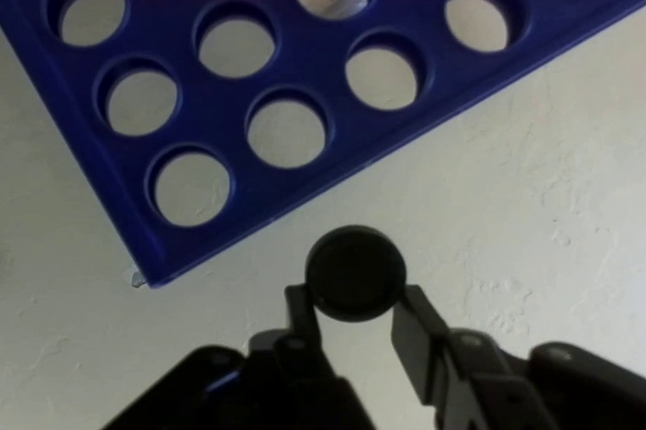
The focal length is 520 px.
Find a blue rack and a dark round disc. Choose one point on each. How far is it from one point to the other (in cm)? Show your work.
Blue rack: at (553, 20), depth ≈ 16.0 cm
Dark round disc: at (354, 263), depth ≈ 16.7 cm
Gap across the image ≈ 9.6 cm
Depth gap = 16.7 - 16.0 = 0.7 cm
Straight-line distance = sqrt(gap across the image^2 + depth gap^2) = sqrt(9.6^2 + 0.7^2) = 9.6 cm
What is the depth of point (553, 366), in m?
0.12
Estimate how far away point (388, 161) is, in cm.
32.8
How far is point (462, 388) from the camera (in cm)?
10.7
